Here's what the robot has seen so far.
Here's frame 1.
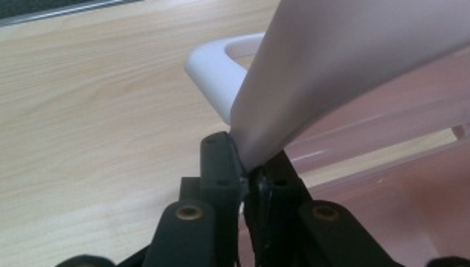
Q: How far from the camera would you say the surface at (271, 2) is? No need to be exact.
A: 414 millimeters
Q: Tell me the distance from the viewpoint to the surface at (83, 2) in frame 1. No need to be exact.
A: 1110 millimeters
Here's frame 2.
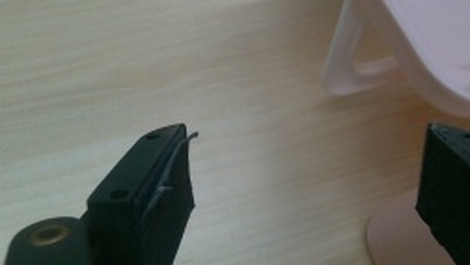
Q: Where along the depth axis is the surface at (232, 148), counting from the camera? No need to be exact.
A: 244 millimeters
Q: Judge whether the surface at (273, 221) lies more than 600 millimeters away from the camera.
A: No
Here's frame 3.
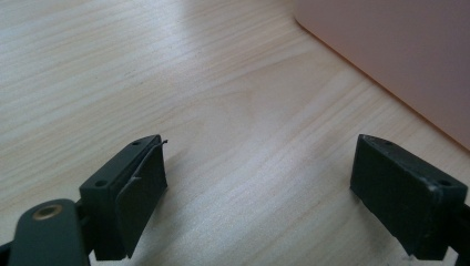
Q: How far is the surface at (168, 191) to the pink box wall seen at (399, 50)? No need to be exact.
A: 121 millimeters
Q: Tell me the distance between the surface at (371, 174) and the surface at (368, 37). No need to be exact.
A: 76 millimeters
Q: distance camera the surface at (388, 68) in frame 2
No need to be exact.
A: 249 millimeters
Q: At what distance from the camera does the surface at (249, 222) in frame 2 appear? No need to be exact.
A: 231 millimeters
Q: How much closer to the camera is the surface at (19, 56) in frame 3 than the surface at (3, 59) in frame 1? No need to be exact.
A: 187 millimeters
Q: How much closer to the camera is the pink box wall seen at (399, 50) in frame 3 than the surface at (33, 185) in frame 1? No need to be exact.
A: 174 millimeters
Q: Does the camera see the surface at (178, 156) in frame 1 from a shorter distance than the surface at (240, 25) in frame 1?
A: Yes
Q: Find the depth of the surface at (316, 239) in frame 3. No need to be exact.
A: 92 millimeters
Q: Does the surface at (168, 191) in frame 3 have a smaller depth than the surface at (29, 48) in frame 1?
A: Yes
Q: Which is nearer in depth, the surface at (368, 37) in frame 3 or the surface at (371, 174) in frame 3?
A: The surface at (371, 174) in frame 3
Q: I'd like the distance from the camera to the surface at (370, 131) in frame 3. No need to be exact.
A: 116 millimeters
